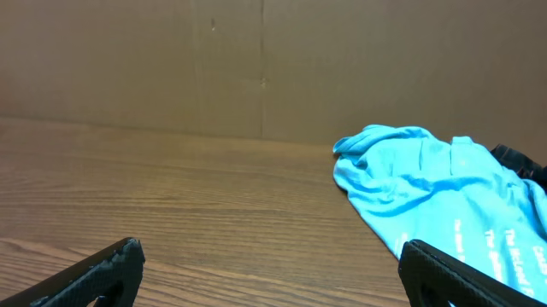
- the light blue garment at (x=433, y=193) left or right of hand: right
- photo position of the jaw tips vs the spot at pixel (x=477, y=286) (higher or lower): higher
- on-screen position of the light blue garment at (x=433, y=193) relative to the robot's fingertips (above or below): above
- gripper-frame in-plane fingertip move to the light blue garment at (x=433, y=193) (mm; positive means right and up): 225, -140
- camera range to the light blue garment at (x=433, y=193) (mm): 384
